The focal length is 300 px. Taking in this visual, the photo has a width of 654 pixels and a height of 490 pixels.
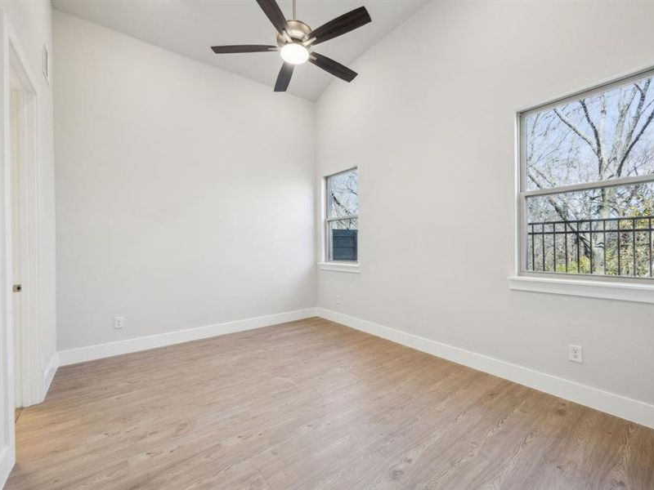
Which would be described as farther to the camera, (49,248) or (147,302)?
(147,302)

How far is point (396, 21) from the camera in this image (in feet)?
11.2

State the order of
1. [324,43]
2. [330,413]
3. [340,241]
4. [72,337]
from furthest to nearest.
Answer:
[340,241], [324,43], [72,337], [330,413]

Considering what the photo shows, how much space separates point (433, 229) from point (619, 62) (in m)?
1.76

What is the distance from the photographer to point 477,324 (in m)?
2.77

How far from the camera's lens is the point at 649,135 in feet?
6.40

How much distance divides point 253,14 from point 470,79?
233 cm

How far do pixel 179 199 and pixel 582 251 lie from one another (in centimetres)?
401

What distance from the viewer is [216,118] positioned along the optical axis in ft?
12.8

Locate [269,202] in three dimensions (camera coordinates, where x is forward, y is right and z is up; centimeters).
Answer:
(438, -85, 63)

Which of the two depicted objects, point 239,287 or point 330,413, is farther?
point 239,287

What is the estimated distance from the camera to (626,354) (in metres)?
1.98

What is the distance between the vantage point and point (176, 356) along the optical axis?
10.4 feet

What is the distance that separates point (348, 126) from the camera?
13.9ft

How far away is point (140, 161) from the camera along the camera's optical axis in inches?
132

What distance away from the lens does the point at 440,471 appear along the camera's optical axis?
156 cm

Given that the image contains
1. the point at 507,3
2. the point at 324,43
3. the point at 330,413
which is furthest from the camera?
the point at 324,43

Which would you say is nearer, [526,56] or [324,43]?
[526,56]

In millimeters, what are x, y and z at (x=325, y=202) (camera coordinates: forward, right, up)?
(4804, -23, 682)

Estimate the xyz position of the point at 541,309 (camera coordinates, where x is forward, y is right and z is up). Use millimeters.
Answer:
(2358, 1693, -506)

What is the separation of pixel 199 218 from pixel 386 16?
322 cm

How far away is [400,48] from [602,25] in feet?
6.28

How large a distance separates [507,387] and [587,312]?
32.9 inches
